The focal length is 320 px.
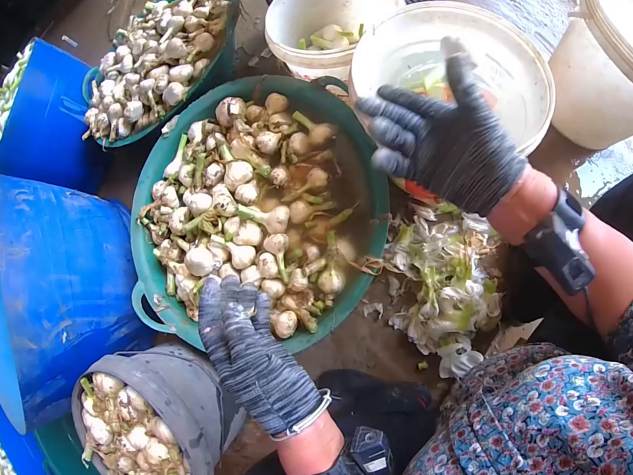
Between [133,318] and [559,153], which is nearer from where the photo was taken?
[559,153]

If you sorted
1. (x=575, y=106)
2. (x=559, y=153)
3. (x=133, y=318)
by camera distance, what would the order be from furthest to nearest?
(x=133, y=318)
(x=559, y=153)
(x=575, y=106)

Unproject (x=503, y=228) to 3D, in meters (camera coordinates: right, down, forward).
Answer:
(0.165, -0.011, 0.250)

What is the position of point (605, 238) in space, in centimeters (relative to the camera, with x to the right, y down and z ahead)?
(24.8, -0.7, 19.3)

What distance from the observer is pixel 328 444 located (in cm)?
24.4

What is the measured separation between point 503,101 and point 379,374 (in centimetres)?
63.2

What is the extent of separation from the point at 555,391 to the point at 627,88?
1.701ft

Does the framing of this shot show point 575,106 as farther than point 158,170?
No

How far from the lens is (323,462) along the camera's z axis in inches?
9.09

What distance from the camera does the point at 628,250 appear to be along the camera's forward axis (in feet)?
0.591

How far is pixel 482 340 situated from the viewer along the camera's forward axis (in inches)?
22.97

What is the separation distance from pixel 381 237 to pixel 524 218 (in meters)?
0.292

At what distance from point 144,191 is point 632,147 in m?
1.212

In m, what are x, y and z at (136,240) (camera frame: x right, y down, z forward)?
(-0.396, -0.004, 0.615)

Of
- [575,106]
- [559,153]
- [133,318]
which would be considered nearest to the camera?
[575,106]

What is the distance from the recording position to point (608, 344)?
0.197 meters

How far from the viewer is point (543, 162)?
580mm

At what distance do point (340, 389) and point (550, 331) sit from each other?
438mm

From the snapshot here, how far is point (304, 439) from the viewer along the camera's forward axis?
233mm

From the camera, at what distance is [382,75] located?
476 millimetres

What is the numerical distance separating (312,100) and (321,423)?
0.533 m

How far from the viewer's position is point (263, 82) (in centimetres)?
58.0
